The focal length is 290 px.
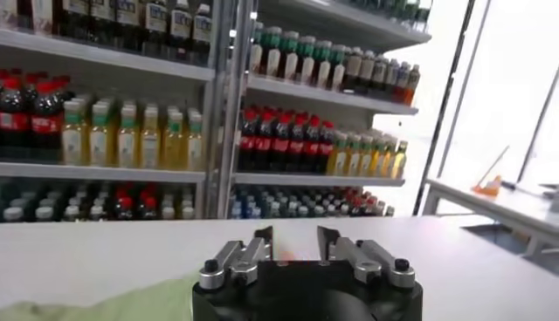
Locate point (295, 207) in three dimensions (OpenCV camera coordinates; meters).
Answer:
(0.068, 0.177, 1.215)

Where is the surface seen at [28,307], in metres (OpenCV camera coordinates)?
(-0.250, 0.141, 0.285)

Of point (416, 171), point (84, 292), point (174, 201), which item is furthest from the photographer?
point (416, 171)

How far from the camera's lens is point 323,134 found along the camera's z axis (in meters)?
1.21

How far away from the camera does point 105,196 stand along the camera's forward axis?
1033mm

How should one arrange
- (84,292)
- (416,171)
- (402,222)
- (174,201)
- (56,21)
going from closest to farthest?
(84,292) → (402,222) → (56,21) → (174,201) → (416,171)

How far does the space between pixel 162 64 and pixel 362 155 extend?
0.89 metres

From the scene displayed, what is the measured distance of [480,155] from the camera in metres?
2.63

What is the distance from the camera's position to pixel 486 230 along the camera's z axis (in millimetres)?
2680

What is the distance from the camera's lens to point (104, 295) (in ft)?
1.04

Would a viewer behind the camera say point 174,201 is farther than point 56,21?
Yes

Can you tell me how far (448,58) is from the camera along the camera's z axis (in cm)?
210.2

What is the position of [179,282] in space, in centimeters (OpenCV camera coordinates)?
(-12.4, 14.6, 35.7)

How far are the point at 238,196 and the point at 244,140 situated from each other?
1.063 ft

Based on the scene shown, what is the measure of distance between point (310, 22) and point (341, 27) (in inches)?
5.76

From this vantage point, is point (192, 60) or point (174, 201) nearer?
point (192, 60)

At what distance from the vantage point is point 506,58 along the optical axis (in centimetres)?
240.7

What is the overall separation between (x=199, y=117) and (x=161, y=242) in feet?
2.10

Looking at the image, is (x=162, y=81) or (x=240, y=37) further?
(x=162, y=81)

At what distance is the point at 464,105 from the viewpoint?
2346mm

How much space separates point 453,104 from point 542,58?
1.17 m

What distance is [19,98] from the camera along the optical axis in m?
0.80

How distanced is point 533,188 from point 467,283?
4.336 ft
